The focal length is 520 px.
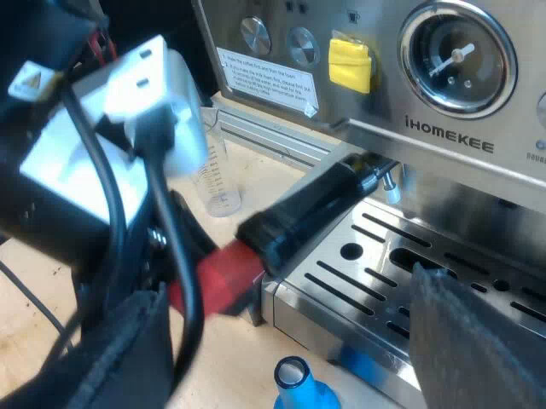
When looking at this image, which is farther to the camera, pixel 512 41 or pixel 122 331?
pixel 512 41

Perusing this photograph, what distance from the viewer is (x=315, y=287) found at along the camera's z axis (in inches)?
16.47

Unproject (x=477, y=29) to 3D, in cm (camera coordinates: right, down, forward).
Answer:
(6.9, -6.5, 18.4)

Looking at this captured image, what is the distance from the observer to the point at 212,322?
487 mm

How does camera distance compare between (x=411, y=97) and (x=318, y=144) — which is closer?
(x=411, y=97)

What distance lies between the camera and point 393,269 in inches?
16.46

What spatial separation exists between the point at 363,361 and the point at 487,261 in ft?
0.408

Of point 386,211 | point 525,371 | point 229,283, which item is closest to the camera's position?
point 525,371

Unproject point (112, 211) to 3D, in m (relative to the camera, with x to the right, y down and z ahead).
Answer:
(-0.072, -0.001, 0.225)

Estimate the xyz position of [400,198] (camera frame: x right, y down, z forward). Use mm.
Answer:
(100, -13, 434)

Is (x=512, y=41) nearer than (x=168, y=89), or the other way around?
(x=512, y=41)

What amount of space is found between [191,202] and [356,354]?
1.041 feet

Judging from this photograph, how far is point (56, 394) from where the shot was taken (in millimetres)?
71

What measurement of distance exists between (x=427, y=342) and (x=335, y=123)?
17.1 cm

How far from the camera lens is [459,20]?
186mm

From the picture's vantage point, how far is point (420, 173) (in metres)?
0.396

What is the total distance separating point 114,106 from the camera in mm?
223

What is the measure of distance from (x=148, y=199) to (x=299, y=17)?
0.350 feet

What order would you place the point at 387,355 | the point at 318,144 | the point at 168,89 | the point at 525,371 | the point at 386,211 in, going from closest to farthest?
the point at 525,371 → the point at 168,89 → the point at 387,355 → the point at 386,211 → the point at 318,144

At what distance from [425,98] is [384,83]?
21 mm

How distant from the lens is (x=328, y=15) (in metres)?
0.222

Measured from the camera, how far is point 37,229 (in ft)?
0.737

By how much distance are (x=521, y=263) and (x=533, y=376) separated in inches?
13.65
